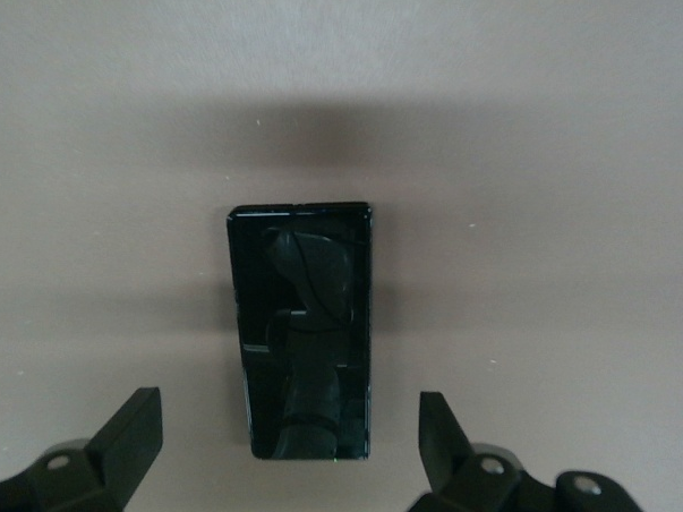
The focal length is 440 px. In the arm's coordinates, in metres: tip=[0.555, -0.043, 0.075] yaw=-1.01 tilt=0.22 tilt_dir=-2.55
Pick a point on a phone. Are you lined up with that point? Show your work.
Phone: at (300, 332)
Spot straight below the gripper: (300, 310)
Gap right in the picture ≈ 0.000 m
Gap up in the picture ≈ -0.014 m
Picture right, in the arm's axes = (cos(yaw), sin(yaw)) = (cos(-1.01), sin(-1.01)) = (0.532, -0.847)
Picture up, in the arm's axes = (-sin(yaw), cos(yaw)) = (0.847, 0.532)
Move = gap right · picture right + gap up · picture up = 0.000 · (0.532, -0.847) + (-0.014) · (0.847, 0.532) = (-0.012, -0.007) m
New position = tip + move = (0.555, -0.043) + (-0.012, -0.007) = (0.543, -0.050) m
Distance to move = √((-0.012)² + (-0.007)²) = 0.014 m
Lined up (within 0.02 m)? 0.014 < 0.02, so yes
